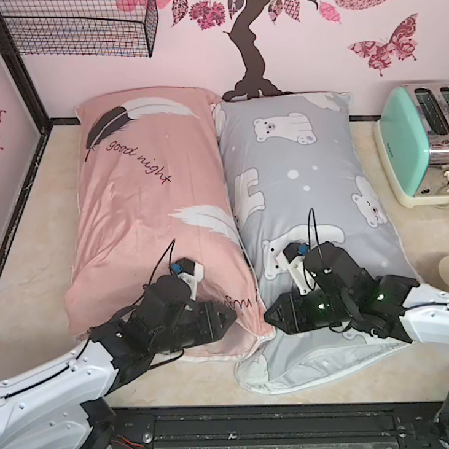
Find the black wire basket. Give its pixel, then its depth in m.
(91, 10), 0.980 m
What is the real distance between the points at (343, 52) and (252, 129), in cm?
34.2
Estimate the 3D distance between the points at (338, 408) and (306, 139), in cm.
51.6
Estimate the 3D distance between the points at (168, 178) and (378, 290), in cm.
46.6
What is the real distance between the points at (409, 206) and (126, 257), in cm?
64.4
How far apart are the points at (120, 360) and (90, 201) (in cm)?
40.9
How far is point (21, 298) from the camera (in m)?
0.92
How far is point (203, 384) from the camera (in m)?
0.81
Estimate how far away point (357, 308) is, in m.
0.64
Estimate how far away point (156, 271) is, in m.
0.65
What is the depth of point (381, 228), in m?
0.86
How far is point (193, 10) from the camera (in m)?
1.04
